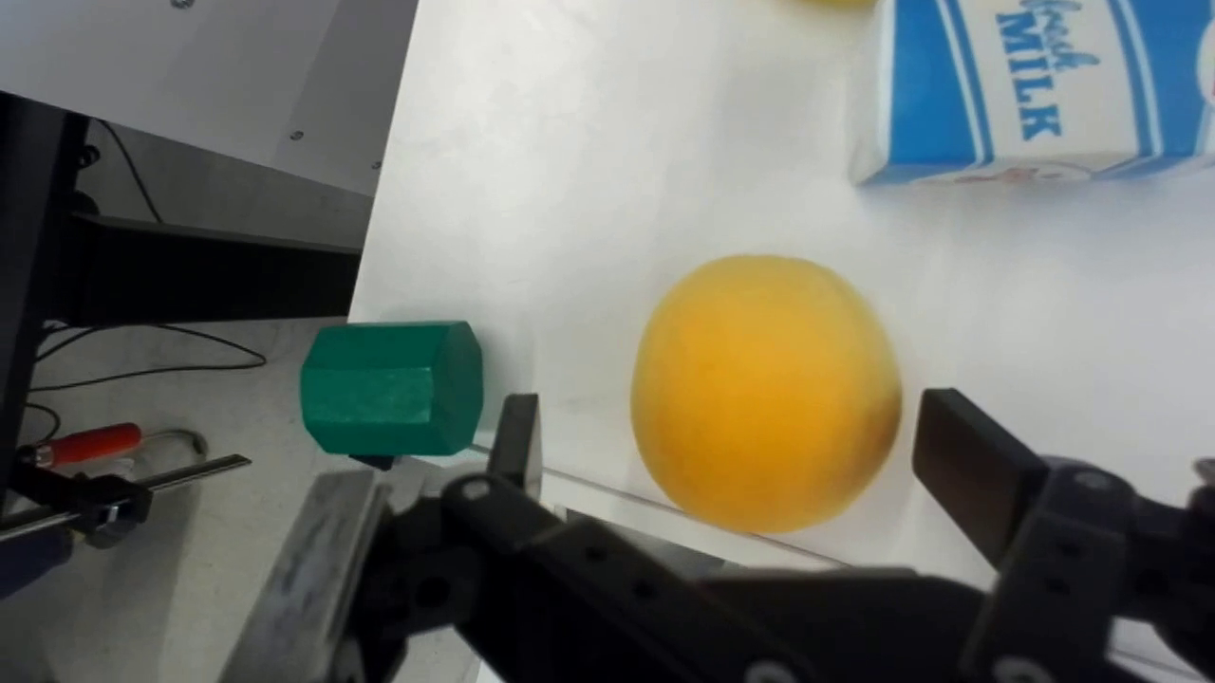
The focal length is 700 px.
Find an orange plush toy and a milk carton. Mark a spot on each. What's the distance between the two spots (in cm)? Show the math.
Orange plush toy: at (765, 389), depth ≈ 15.9 cm
Milk carton: at (1045, 86), depth ≈ 14.7 cm
Gap across the image ≈ 8.6 cm
Depth gap = 15.9 - 14.7 = 1.2 cm
Straight-line distance = √(gap across the image² + depth gap²) = √(8.6² + 1.2²) = 8.7 cm
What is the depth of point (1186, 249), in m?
0.186
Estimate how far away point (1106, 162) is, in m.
0.151
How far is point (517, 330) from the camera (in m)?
0.223
